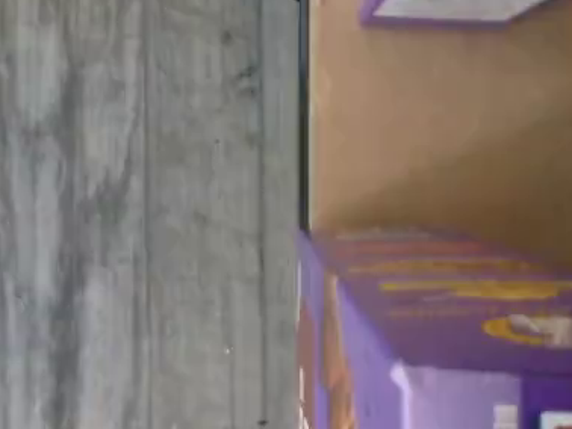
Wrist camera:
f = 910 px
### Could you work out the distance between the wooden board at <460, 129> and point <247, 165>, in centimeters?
10.0 centimeters

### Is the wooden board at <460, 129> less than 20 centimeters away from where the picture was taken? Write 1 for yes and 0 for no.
0

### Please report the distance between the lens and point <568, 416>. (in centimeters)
10.8 centimeters

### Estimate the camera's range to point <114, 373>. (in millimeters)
374 millimeters

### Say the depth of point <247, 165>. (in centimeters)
37.2 centimeters

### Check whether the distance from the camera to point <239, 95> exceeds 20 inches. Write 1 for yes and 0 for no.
0

